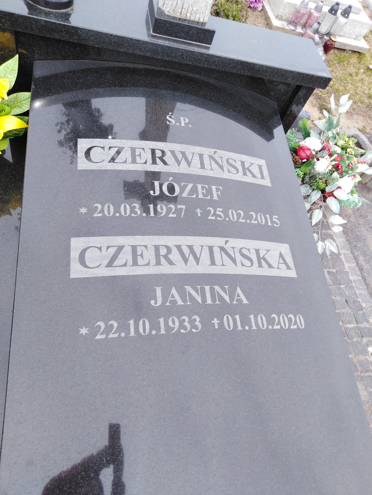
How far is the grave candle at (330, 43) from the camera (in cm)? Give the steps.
Edge pixels: (336, 37), (323, 51)
Real size ≈ 17.3 cm
Size in pixels = sqrt((336 - 323)^2 + (51 - 37)^2) = 19 px
Focal length ≈ 360 px
Depth = focal length * real size / size in pixels = 360 * 17.3 / 19 = 327.8 cm
